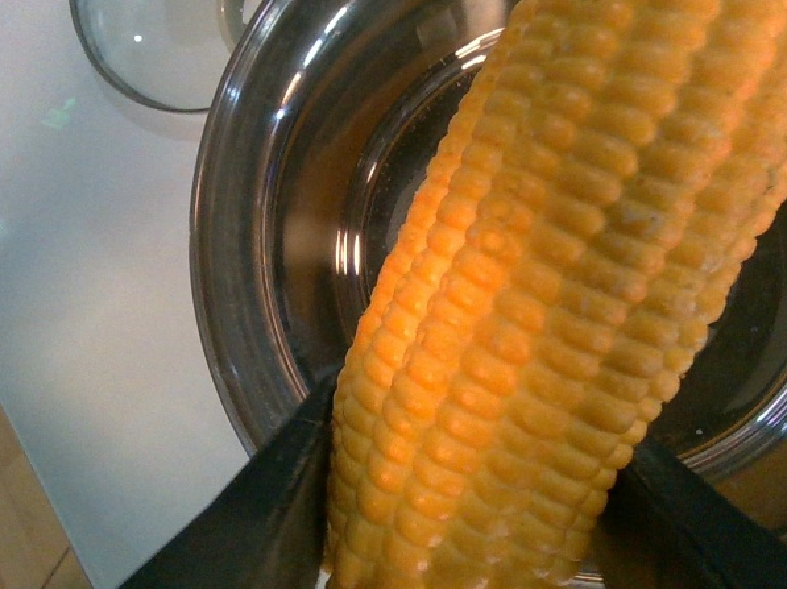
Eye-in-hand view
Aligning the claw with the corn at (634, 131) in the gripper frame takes 2.0 centimetres right and 5.3 centimetres up.
